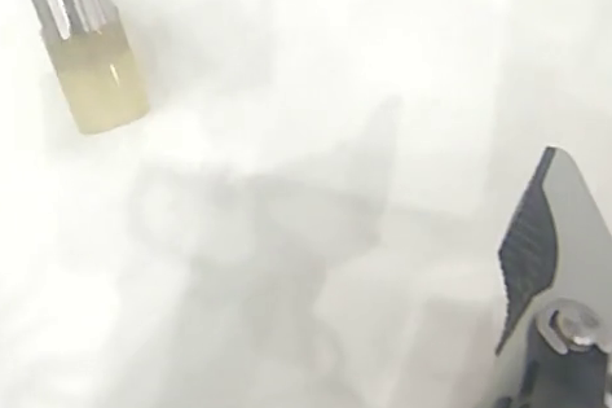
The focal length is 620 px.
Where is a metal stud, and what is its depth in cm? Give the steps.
Location: (88, 56)
Edges: (46, 46), (120, 17)
Size in the image = √((120 − 46)² + (46 − 17)²) = 79 px
True size ≈ 2.5 cm
Depth = focal length × true size ÷ size in the image = 620 × 2.5 ÷ 79 = 19.6 cm
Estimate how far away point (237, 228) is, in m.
0.234
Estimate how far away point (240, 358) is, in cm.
24.8
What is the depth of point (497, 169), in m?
0.242
